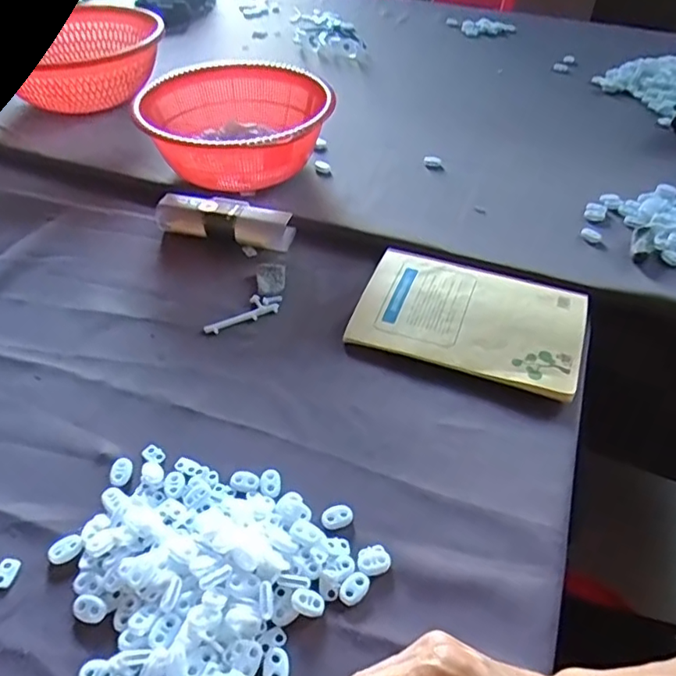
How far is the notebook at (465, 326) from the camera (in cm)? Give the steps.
Edge pixels: (362, 292), (582, 350)
Real size ≈ 21.8 cm
Size in pixels = sqrt((582 - 362)^2 + (350 - 292)^2) = 228 px
Focal length ≈ 580 px
Depth = focal length * real size / size in pixels = 580 * 21.8 / 228 = 55.5 cm
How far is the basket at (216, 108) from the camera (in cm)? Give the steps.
Edge pixels: (131, 108), (335, 108)
Real size ≈ 25.4 cm
Size in pixels = 335 - 131 = 204 px
Depth = focal length * real size / size in pixels = 580 * 25.4 / 204 = 72.2 cm
